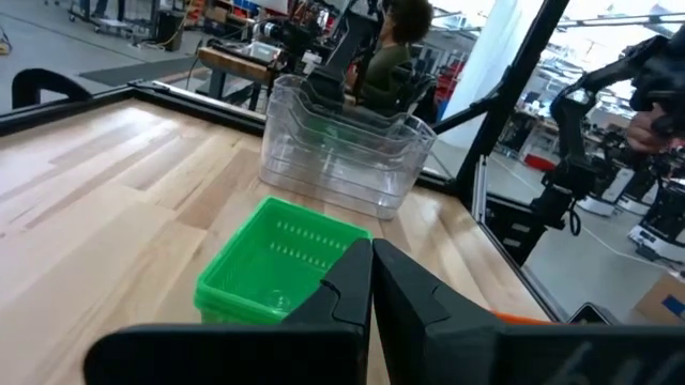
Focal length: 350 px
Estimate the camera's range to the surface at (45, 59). 126.6 inches
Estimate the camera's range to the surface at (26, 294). 10.0 inches
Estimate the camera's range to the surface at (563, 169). 31.5 inches
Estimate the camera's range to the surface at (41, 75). 20.8 inches
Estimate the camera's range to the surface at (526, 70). 27.1 inches
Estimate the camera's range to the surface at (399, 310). 2.8 inches
